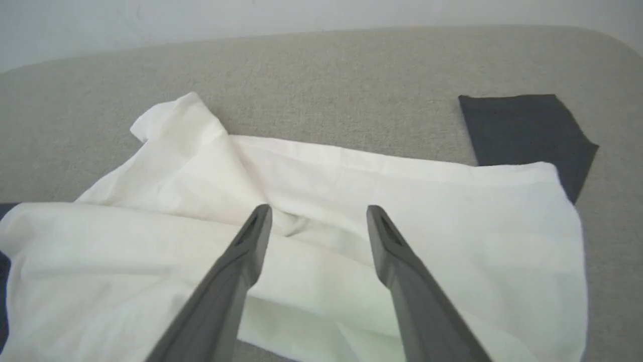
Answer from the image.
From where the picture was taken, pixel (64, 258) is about 0.174 metres away.
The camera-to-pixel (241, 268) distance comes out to 0.079 metres.
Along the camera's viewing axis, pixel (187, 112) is 0.224 metres out.
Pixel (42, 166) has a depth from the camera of 0.239 metres.
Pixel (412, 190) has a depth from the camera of 0.195 metres.
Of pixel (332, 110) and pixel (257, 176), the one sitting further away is pixel (332, 110).
